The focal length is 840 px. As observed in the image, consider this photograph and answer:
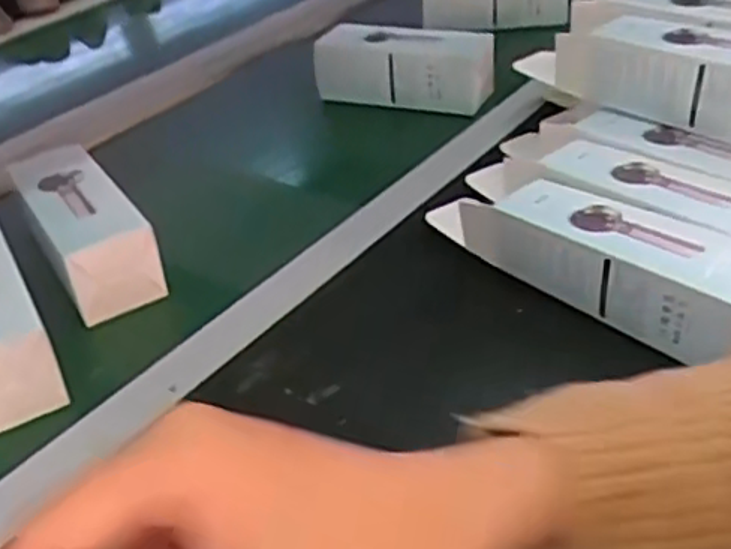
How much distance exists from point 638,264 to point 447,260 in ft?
0.463

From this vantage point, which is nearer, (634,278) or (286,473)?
(286,473)

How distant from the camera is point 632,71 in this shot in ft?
1.951

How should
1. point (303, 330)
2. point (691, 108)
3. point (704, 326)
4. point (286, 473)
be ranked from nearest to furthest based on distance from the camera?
point (286, 473)
point (704, 326)
point (303, 330)
point (691, 108)

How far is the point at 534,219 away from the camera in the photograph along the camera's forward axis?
505 mm

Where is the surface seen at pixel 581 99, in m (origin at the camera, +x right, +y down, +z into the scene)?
(0.164, -0.132, 0.640)

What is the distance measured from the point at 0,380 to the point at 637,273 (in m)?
0.363

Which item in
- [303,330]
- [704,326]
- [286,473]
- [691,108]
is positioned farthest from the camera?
[691,108]

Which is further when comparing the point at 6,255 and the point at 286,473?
the point at 6,255

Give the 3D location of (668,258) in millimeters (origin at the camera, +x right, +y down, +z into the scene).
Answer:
(169, -9, 470)

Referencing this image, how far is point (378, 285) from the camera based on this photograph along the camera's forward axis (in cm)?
54.7

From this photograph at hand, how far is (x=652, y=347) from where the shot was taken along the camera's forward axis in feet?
1.635

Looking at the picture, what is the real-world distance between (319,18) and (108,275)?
1.536 feet

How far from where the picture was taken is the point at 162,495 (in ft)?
0.632

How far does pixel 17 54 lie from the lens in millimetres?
1219

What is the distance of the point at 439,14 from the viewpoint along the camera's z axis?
0.965m

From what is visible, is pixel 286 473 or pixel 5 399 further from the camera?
pixel 5 399

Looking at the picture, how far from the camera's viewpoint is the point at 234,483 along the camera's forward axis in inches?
7.70

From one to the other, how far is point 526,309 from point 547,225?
61 mm

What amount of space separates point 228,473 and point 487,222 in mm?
364

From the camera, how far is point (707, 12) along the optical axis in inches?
24.33

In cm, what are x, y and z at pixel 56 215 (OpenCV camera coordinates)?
(-21.6, -4.1, 58.4)

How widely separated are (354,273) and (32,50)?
2.896ft
